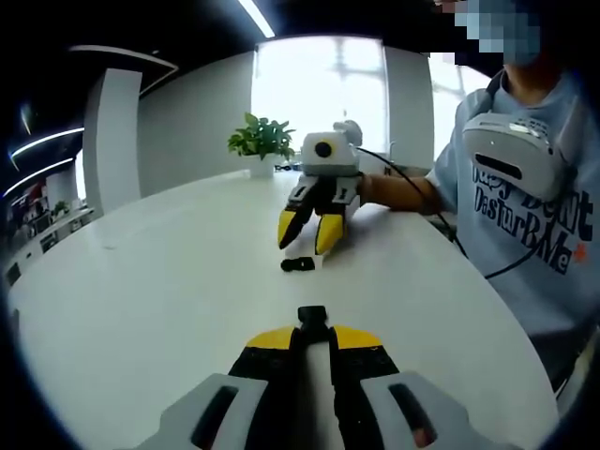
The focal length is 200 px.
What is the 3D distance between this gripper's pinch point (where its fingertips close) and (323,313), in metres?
0.021

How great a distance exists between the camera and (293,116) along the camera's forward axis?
6.877 feet

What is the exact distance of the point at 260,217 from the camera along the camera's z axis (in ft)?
1.208

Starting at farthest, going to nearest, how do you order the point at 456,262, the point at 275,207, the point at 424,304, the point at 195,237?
the point at 275,207 > the point at 195,237 > the point at 456,262 > the point at 424,304

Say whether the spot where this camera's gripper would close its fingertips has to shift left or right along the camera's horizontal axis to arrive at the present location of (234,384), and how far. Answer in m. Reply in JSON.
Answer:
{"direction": "left", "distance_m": 0.024}

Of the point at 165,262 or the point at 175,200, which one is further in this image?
the point at 175,200

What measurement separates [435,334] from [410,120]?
253.7 centimetres

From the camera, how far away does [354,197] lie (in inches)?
9.70

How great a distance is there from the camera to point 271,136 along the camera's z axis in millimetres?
916

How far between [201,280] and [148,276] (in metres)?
0.081

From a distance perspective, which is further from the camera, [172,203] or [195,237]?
[172,203]

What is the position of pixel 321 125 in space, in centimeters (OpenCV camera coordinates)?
(15.1, -131.8, 210.5)

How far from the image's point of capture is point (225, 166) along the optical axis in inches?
91.29

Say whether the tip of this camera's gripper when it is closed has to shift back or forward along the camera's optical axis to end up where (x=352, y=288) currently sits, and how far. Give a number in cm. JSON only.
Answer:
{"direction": "forward", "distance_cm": 5.0}

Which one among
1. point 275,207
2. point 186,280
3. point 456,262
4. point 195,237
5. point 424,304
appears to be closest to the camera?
point 424,304

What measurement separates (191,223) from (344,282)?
32.2 centimetres

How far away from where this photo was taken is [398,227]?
1.027 ft

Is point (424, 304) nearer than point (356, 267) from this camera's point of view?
Yes

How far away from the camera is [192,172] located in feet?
7.690

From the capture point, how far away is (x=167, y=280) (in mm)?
175

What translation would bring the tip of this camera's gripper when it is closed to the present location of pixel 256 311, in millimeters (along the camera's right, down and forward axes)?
(-39, 10, 22)

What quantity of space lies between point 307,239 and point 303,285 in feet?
0.335

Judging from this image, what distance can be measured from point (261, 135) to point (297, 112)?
1.516 m

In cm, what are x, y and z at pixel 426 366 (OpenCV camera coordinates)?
(7.6, 8.4, 9.0)

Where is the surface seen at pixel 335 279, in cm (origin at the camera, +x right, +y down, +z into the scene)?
(2.6, 4.3, 18.7)

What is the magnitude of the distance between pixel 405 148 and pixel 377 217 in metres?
2.179

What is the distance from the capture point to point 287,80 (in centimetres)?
190.3
